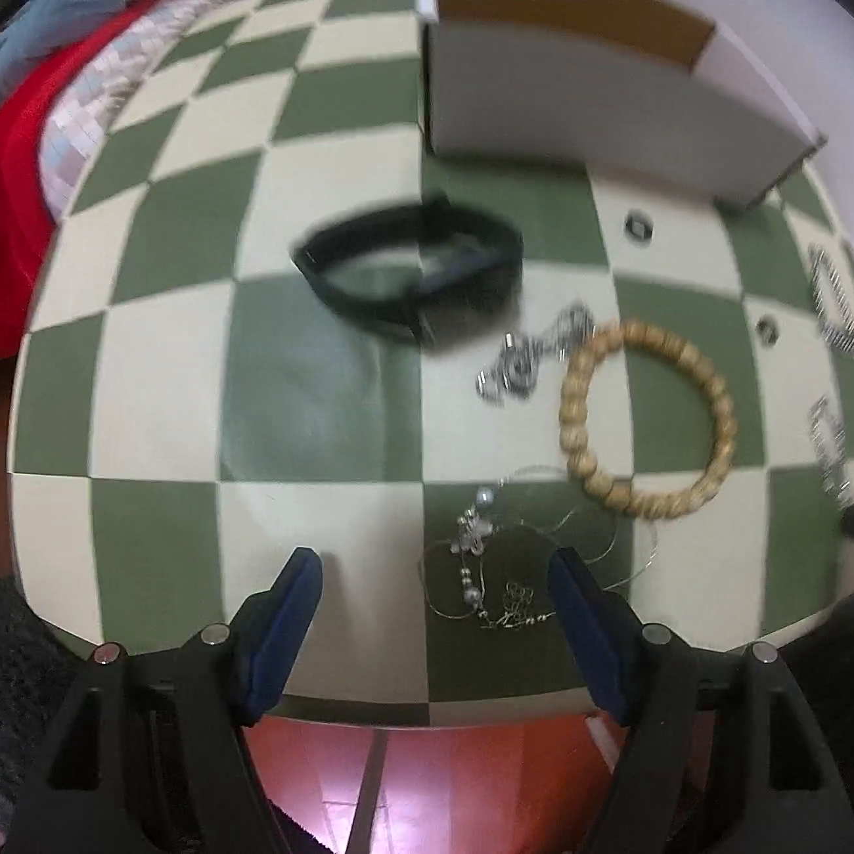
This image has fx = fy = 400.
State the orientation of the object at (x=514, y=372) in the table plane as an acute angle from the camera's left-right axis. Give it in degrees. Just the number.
44
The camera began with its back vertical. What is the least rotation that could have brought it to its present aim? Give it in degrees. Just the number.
83
